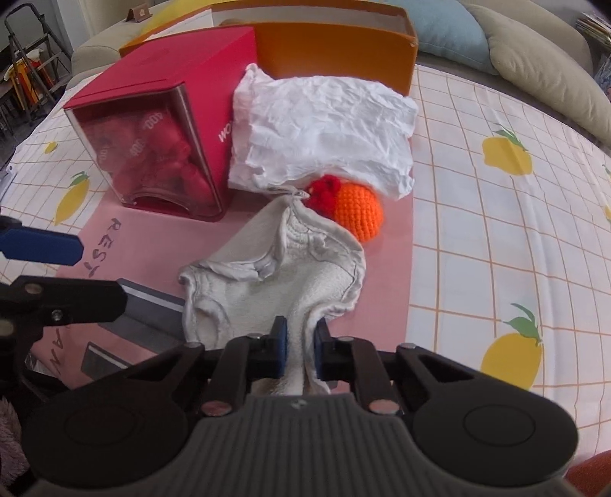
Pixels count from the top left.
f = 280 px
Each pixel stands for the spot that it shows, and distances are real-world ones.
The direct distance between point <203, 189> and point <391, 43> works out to 7.1 inches.
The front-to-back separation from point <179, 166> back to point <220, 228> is 1.4 inches.
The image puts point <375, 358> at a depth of 3.2 inches.
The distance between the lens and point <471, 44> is 14.0 inches.
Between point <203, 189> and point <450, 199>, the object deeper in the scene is point <450, 199>.
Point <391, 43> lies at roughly 6.4 inches from the camera.
